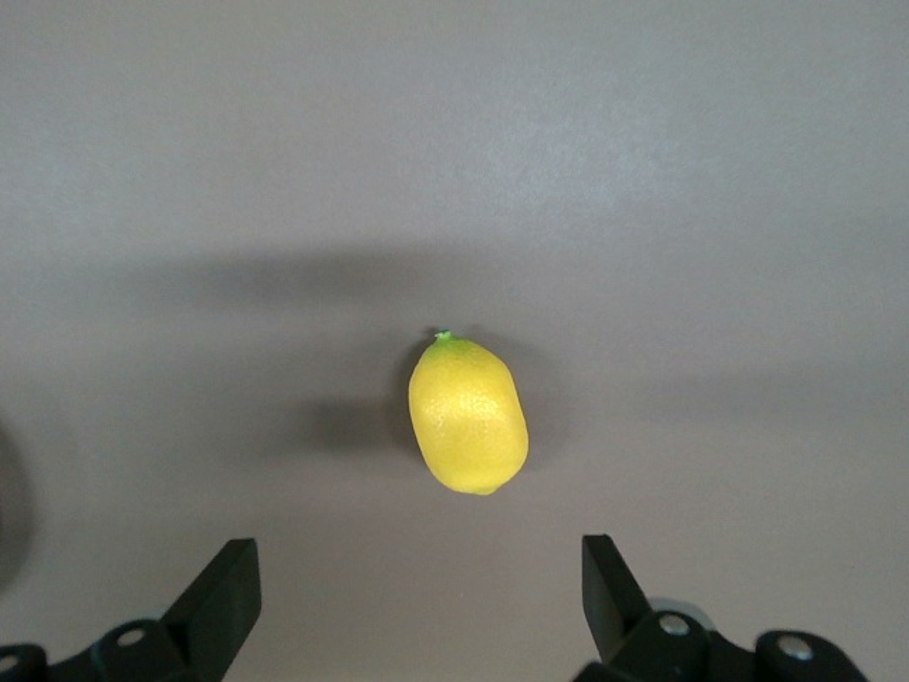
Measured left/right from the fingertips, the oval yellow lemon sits 1.7 cm right.
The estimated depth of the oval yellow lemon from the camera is 27.5 cm.
